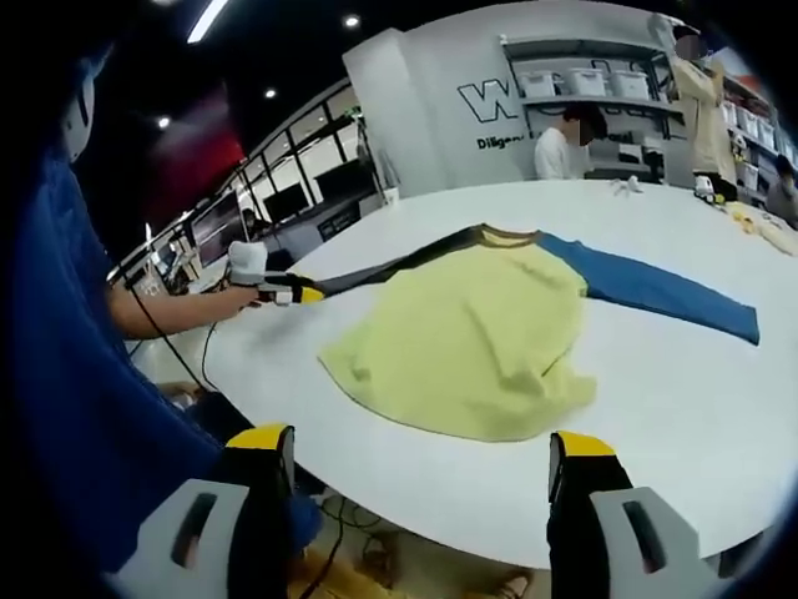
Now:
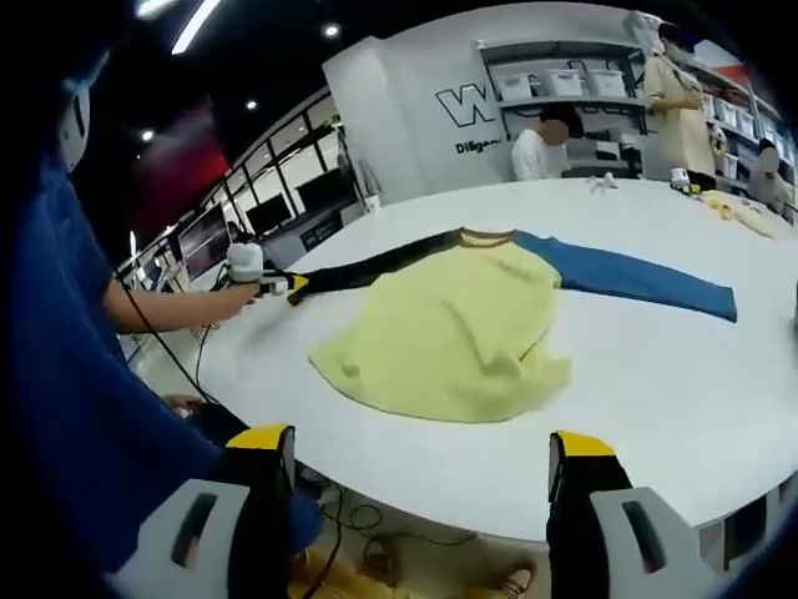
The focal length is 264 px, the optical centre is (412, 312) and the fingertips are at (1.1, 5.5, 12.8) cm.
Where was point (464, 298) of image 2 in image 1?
[484, 302]
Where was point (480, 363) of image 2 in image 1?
[500, 376]
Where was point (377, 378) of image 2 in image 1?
[387, 384]
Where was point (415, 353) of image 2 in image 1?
[431, 360]
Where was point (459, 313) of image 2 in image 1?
[479, 319]
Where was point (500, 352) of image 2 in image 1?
[522, 366]
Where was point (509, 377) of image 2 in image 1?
[532, 395]
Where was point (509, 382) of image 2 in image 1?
[531, 401]
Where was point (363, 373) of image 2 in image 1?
[374, 378]
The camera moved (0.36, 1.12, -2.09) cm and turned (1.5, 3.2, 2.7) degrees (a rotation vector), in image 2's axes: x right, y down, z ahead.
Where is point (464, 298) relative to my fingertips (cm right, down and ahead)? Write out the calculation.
In image 1: (484, 302)
Lens distortion: small
With the camera's turn undone = (484, 302) rotated by (-1.5, -3.2, -2.7) degrees = (468, 306)
Parallax in y = 306 - 298 = 8 px, too small to triangulate
Depth: about 37.6 cm
Right of the camera = (x - centre x) * depth / focal length = (464 - 412) * 37.6 / 264 = 7.4 cm
Down from the camera = (y - centre y) * depth / focal length = (298 - 312) * 37.6 / 264 = -2.0 cm
From the fingertips = (right, down, depth) - fingertips = (7.4, -2.0, 37.6) - (1.1, 5.5, 12.8) = (6.3, -7.5, 24.8) cm
Would closing now pinch that exact spot? no
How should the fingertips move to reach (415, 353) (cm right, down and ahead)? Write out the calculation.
In image 1: (431, 360)
Lens distortion: small
With the camera's turn undone = (431, 360) rotated by (-1.5, -3.2, -2.7) degrees = (419, 366)
Parallax in y = 366 - 353 = 13 px
Pixels from centre = 366 - 312 = 54 px
Depth = (focal length * move down - pixels from centre * move ahead) / parallax = (264 * 1.12 - 54 * (-2.09)) / 13 = (295.68 - (-112.86)) / 13 = 408.54 / 13 = 31.4 cm
Right of the camera = (x - centre x) * depth / focal length = (415 - 412) * 31.4 / 264 = 0.4 cm
Down from the camera = (y - centre y) * depth / focal length = (353 - 312) * 31.4 / 264 = 4.9 cm
From the fingertips = (right, down, depth) - fingertips = (0.4, 4.9, 31.4) - (1.1, 5.5, 12.8) = (-0.7, -0.6, 18.6) cm
Would closing now pinch that exact spot? no
